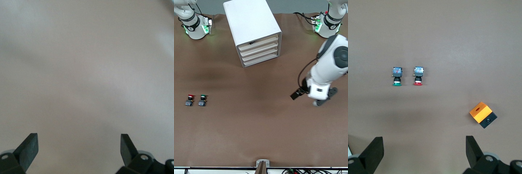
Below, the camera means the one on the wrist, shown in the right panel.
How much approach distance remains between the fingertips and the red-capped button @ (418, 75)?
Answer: About 0.435 meters.
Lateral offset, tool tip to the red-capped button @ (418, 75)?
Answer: Left by 0.051 meters.
